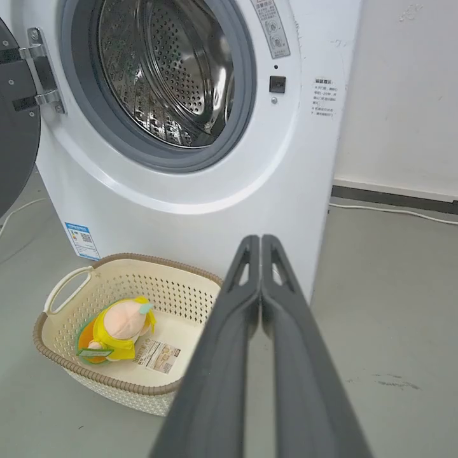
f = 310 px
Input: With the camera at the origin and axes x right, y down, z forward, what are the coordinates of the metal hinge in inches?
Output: (-14.2, -11.1, 19.7)
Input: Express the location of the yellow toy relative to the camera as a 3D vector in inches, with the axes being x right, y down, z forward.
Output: (-8.5, 6.3, 20.8)
